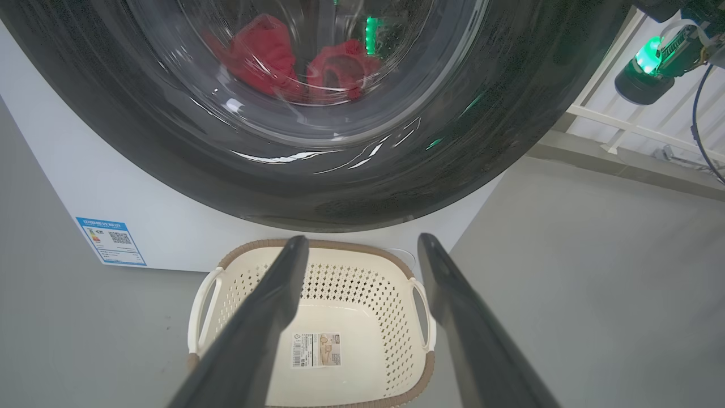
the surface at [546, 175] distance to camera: 122.2cm.
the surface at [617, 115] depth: 125.4cm.
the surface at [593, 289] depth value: 76.4cm.
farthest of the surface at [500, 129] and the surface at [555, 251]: The surface at [555, 251].
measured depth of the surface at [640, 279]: 86.8cm.
